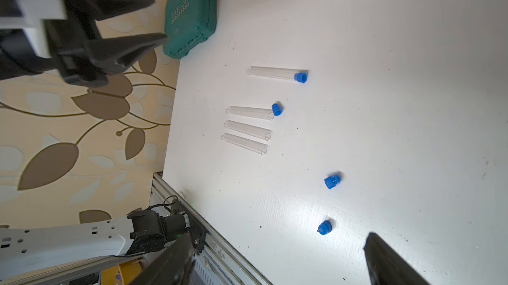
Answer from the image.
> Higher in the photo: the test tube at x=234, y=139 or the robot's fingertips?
the test tube at x=234, y=139
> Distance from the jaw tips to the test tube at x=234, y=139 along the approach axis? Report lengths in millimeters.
approximately 336 mm
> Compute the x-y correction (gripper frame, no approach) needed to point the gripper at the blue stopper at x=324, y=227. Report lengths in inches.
right by 2.9 in, down by 5.8 in
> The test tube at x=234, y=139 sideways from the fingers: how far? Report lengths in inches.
left by 3.8 in
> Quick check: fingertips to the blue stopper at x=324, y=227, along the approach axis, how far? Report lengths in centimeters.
approximately 13.3 cm
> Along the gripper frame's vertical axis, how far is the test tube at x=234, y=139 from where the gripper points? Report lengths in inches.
down by 4.5 in
